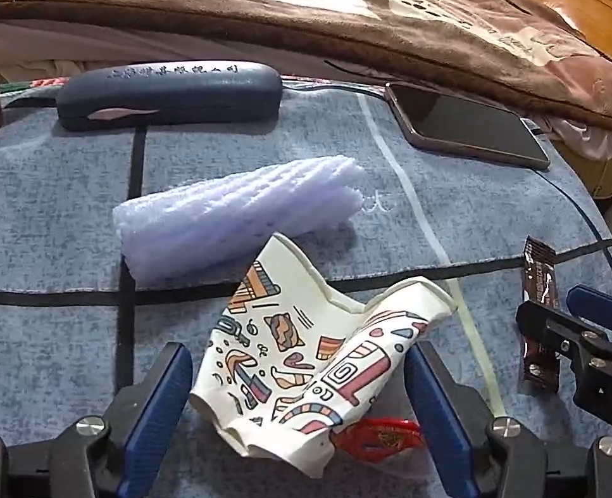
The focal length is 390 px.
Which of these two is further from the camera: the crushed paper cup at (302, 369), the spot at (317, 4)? Of the crushed paper cup at (302, 369) and the spot at (317, 4), the more distant from the viewpoint is the spot at (317, 4).
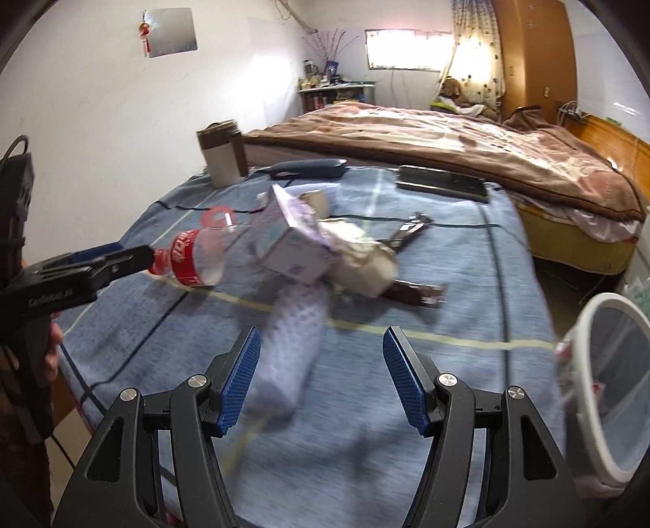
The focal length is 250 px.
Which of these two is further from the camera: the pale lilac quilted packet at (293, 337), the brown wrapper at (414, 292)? Of the pale lilac quilted packet at (293, 337) and the brown wrapper at (414, 292), the more distant from the viewpoint is the brown wrapper.
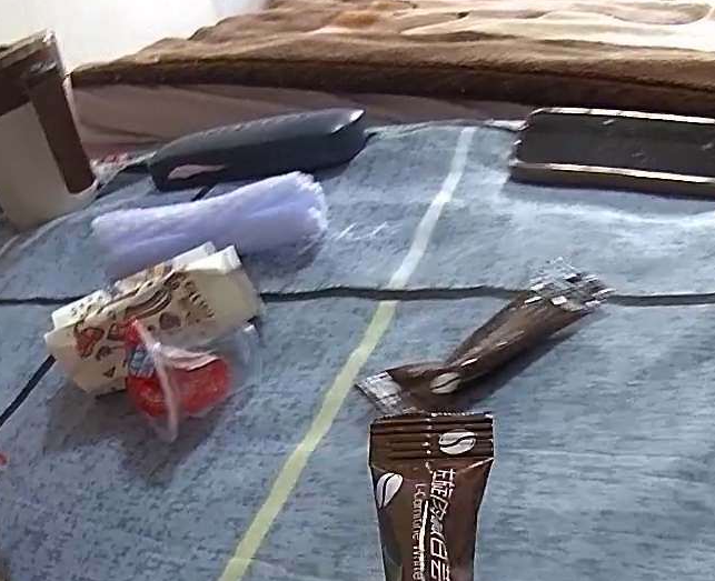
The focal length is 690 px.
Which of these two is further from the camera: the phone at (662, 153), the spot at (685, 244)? Of the phone at (662, 153) and the spot at (685, 244), the more distant from the viewpoint is the phone at (662, 153).
